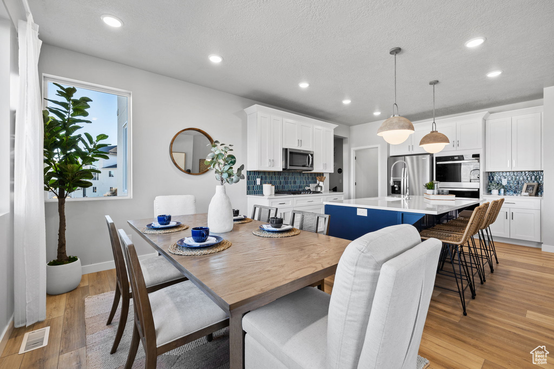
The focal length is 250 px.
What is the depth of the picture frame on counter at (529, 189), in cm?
437.9
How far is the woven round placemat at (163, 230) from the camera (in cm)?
185.2
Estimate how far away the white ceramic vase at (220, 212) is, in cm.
180.9
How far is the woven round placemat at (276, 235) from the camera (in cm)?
174.9
